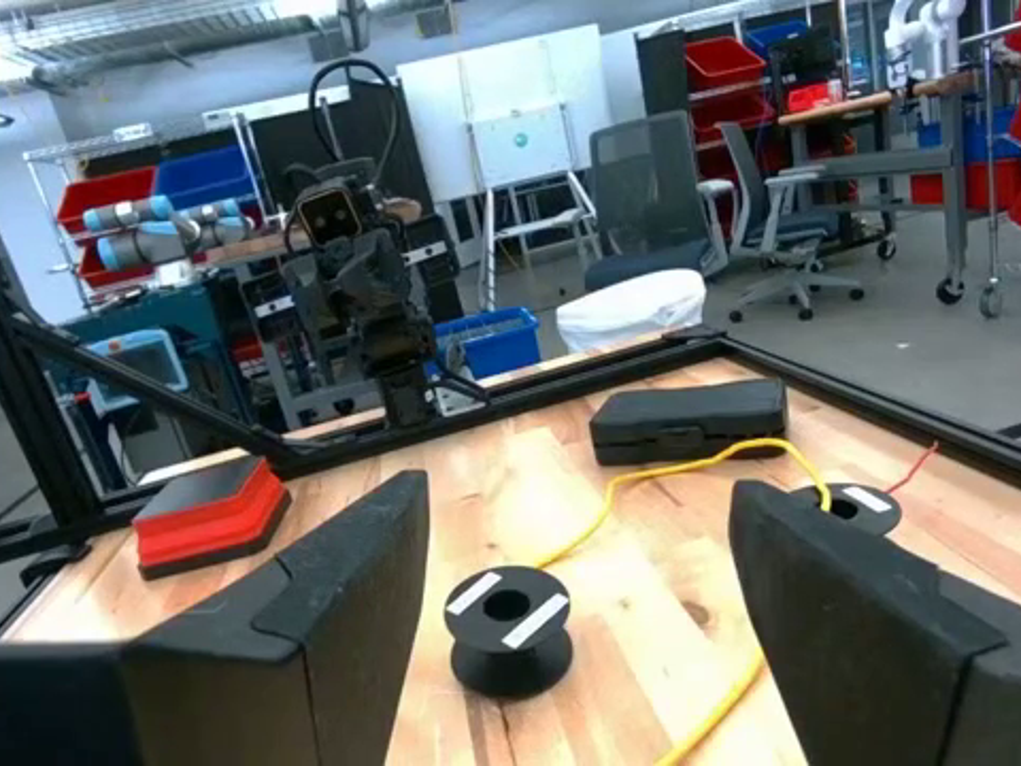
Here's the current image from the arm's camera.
1. how wide would u say the small round black plastic reel located at (509, 603) is
Roughly is fine. Say it as you would aloud.
fifty-nine millimetres
2. If I'm looking through this camera, how far away is the small round black plastic reel located at (509, 603)? Roughly is fine. Say it as you would aloud.
three hundred seventy-nine millimetres
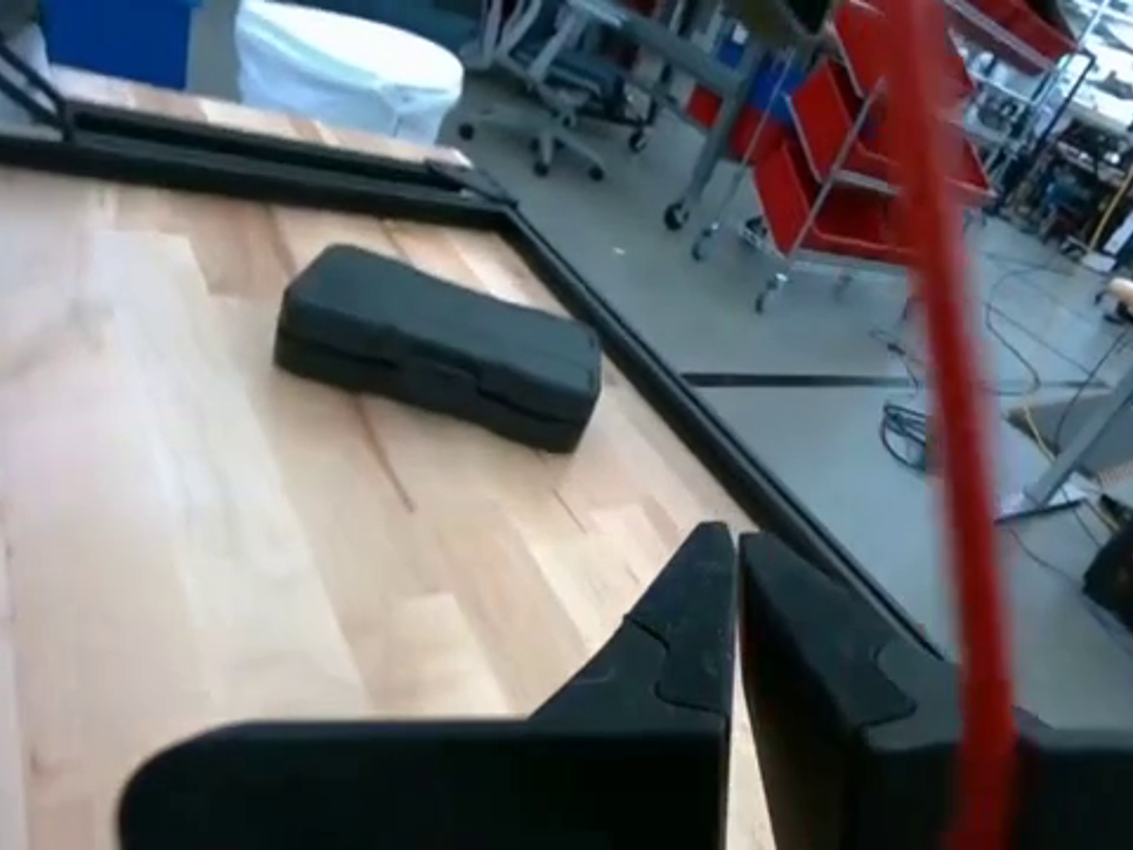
3. If I'm looking through this camera, how far away is the black case located at (390, 331)? Roughly is fine. Say it as you would aloud.
three hundred sixty-five millimetres
